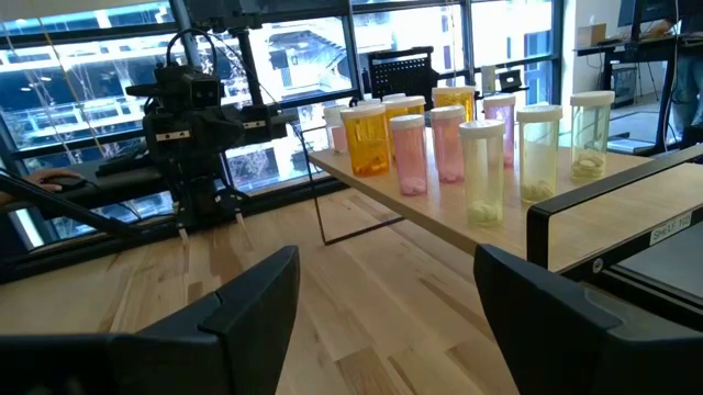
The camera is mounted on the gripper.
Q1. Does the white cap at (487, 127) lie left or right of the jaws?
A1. right

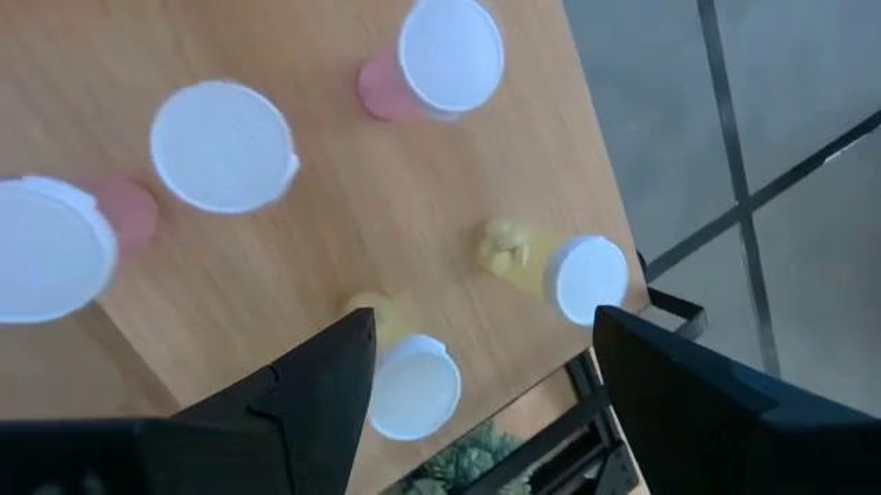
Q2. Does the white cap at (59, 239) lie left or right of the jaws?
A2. left

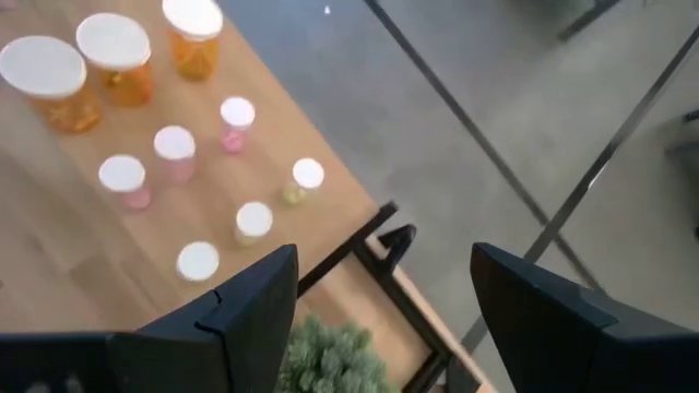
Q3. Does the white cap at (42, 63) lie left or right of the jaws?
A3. left

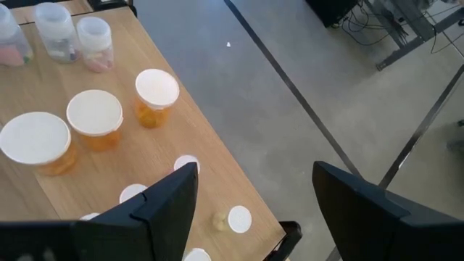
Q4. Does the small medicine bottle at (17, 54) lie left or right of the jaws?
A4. left

